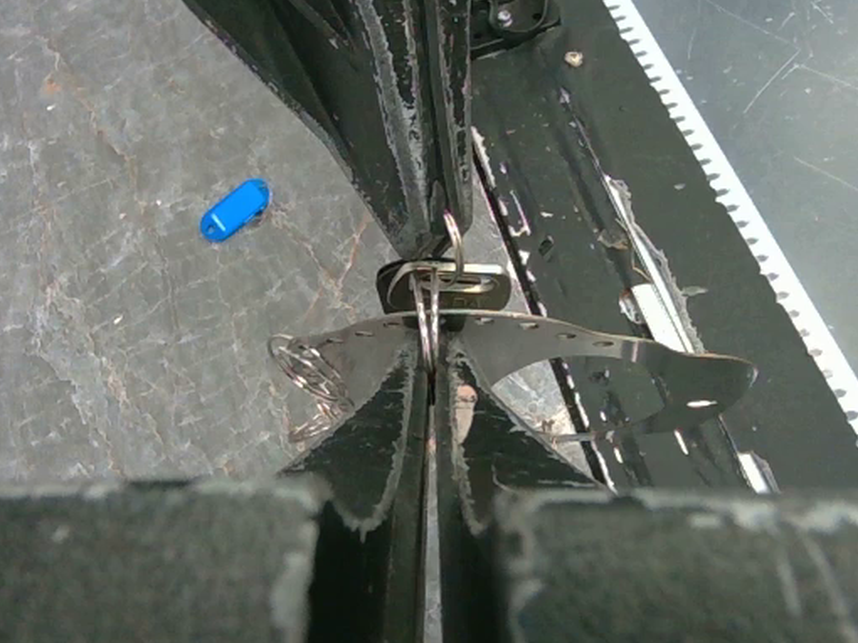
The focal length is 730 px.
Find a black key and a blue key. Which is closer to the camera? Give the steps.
Black key: at (455, 283), depth ~ 13.9 cm
Blue key: at (234, 209), depth ~ 43.3 cm
Compare the depths: 13.9 < 43.3
Answer: black key
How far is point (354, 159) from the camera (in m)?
0.138
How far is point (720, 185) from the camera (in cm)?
39.7
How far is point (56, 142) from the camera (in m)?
0.491
